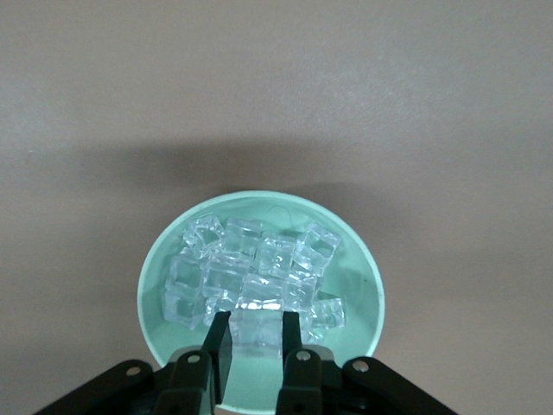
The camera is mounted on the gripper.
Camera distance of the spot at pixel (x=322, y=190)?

220 mm

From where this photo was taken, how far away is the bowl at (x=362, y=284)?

197 mm

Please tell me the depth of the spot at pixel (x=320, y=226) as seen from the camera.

202 mm

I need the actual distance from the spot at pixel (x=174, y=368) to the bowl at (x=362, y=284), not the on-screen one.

120 mm

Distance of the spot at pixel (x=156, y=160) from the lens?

218 mm

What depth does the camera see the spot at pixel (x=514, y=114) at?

206 mm

